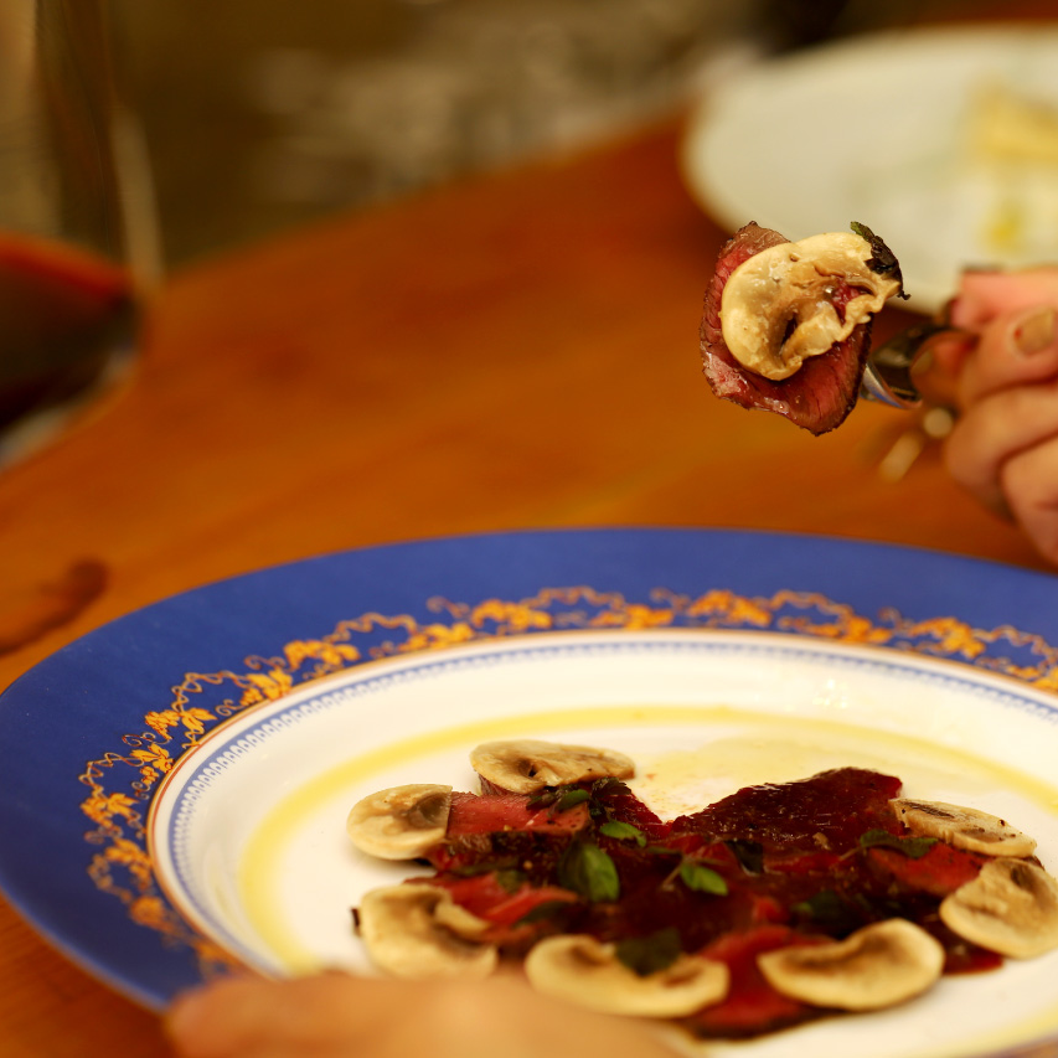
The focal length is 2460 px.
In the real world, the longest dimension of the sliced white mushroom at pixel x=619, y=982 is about 0.037 m.
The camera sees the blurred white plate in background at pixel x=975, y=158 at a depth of 1.011 m.
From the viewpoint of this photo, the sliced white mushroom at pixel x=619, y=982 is 0.449 m away.
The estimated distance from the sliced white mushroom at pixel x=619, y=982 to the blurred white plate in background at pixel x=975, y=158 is 0.626 m.
